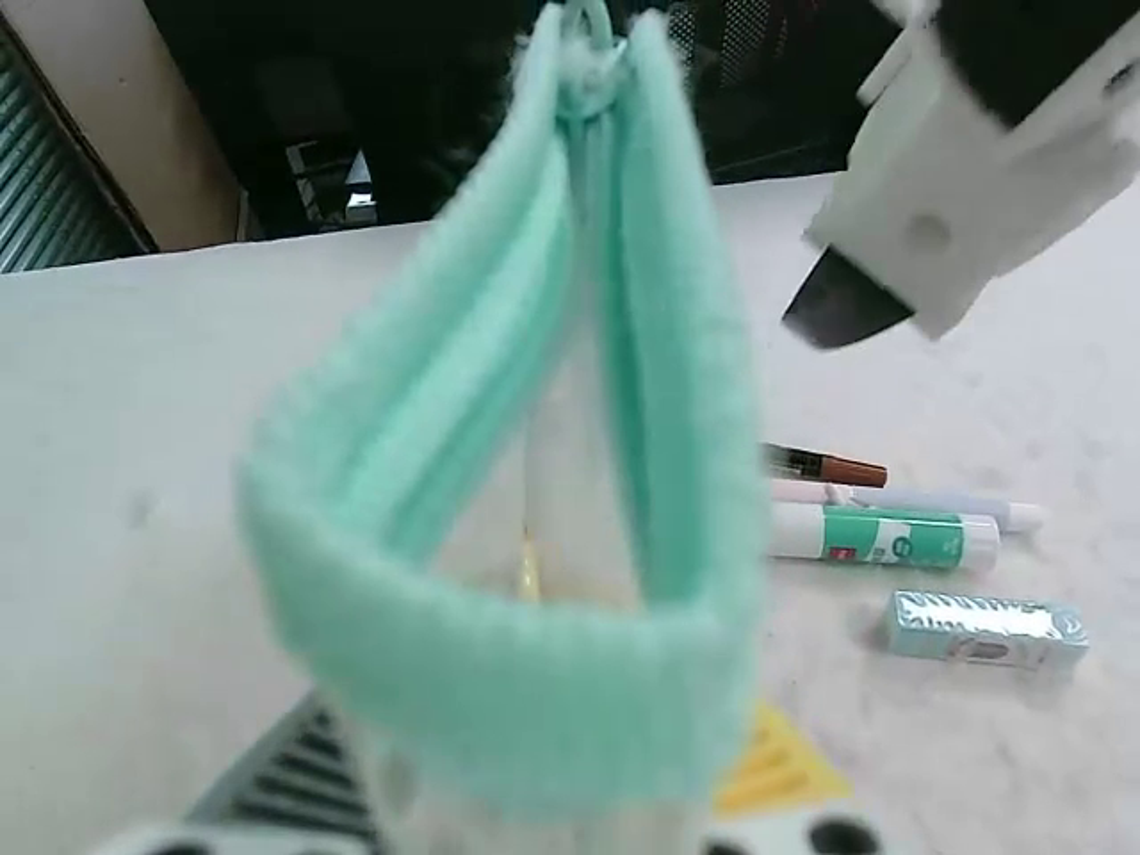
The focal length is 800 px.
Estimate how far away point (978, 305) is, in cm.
40.7
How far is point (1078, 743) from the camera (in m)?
0.246
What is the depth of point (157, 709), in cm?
27.6
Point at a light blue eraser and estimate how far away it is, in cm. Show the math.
Position in the image: (989, 631)
Edge pixels: (981, 663), (988, 598)
Apparent span = √((988 − 981)² + (663 − 598)²) = 65 px
Real span ≈ 2.1 cm
Depth = focal length × real span / apparent span = 800 × 2.1 / 65 = 25.8 cm
